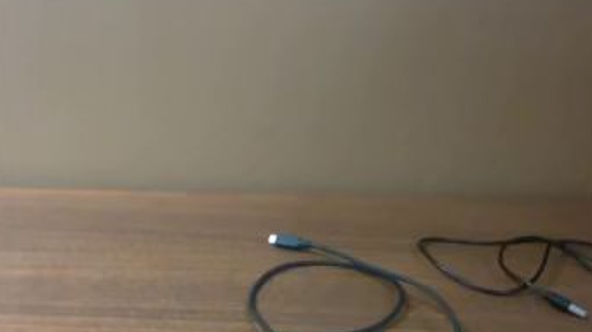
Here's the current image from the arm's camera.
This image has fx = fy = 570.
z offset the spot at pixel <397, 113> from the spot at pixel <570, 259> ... 9.4 centimeters
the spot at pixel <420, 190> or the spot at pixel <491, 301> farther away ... The spot at pixel <420, 190>
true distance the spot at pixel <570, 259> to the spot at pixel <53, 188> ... 53.8 centimeters
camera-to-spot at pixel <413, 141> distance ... 65.8 centimeters
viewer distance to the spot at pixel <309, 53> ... 60.4 centimeters
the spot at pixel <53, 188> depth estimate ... 61.5 centimeters
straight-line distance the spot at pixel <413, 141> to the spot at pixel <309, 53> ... 15.9 centimeters
